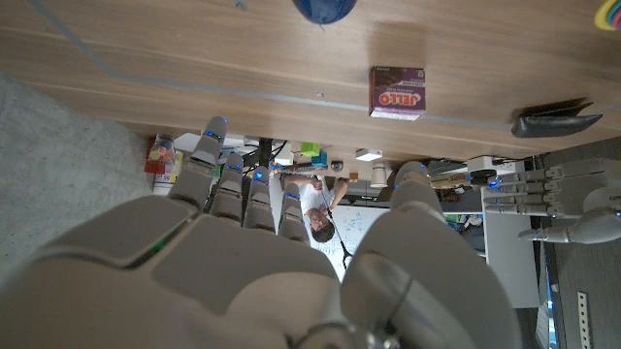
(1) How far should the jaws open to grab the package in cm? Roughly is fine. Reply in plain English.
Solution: Probably around 9 centimeters.
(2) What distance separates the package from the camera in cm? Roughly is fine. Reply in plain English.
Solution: Estimated at 36 centimeters.
